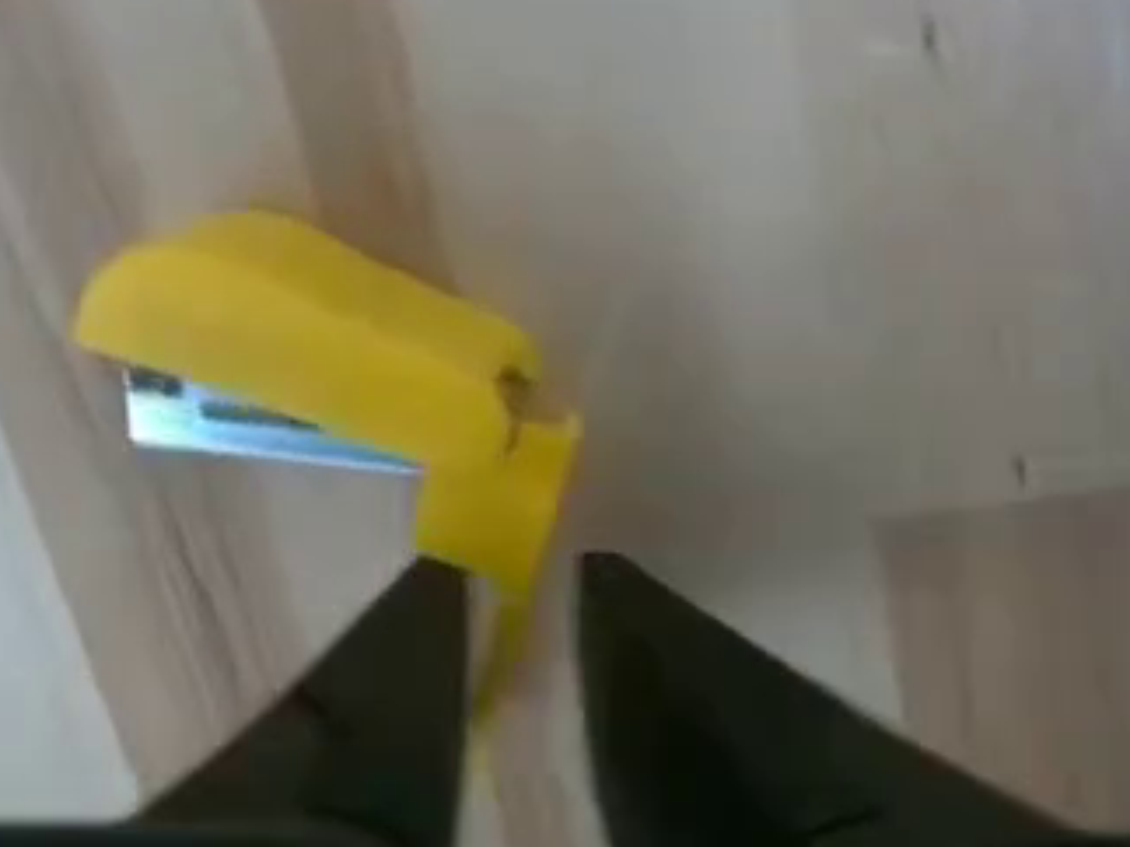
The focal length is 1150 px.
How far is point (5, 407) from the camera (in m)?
0.125
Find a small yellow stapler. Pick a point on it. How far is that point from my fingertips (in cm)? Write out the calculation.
Where the fingertips would meet: at (529, 595), depth: about 10.9 cm
Small yellow stapler: at (306, 351), depth: about 9.6 cm
Forward = object depth - fingertip depth = 9.6 - 10.9 = -1.3 cm
Right of the fingertips: about -2.0 cm
Down from the fingertips: about -2.3 cm
Distance = sqrt(forward^2 + right^2 + down^2) = sqrt((-1.3)^2 + (-2.0)^2 + (-2.3)^2) = 3.3 cm
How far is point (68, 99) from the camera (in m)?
0.111
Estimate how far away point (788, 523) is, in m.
0.106
